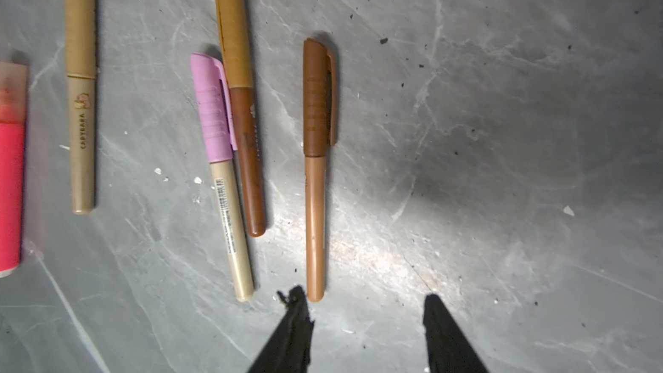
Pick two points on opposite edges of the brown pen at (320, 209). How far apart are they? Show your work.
Actual size ≈ 13.4 cm
Edges: (320, 43), (320, 300)
Size in the image = 300 − 43 = 257 px
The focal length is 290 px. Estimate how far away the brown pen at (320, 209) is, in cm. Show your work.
Depth = focal length × actual size ÷ size in the image = 290 × 13.4 ÷ 257 = 15.1 cm
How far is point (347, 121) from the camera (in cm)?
16.1
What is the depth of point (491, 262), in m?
0.159
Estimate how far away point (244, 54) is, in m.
0.155
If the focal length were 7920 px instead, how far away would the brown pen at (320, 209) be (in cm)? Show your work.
Depth = focal length × actual size ÷ size in the image = 7920 × 13.4 ÷ 257 = 412.9 cm
